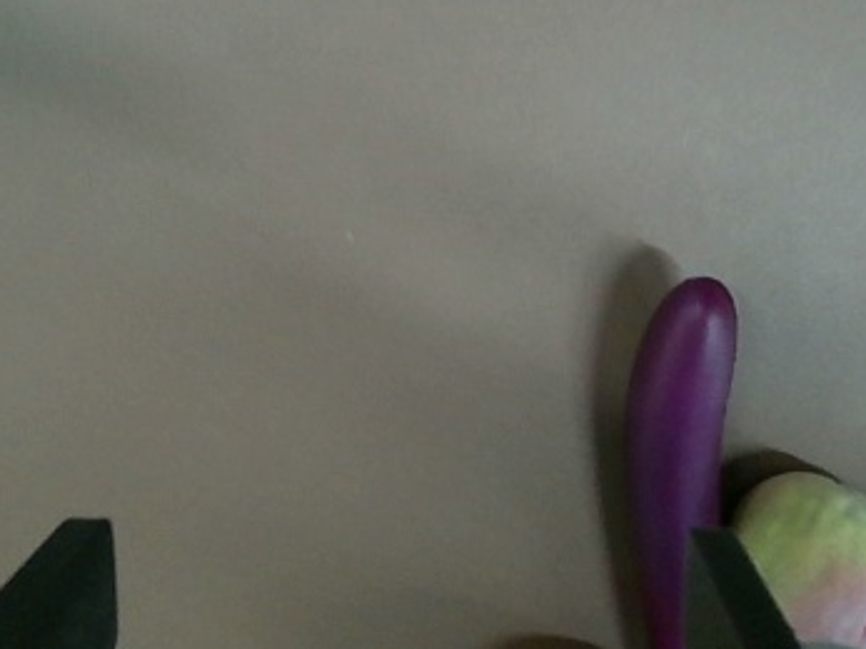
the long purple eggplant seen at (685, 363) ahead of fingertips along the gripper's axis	20.9cm
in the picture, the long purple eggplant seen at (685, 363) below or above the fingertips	Above
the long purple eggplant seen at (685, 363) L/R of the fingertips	Right
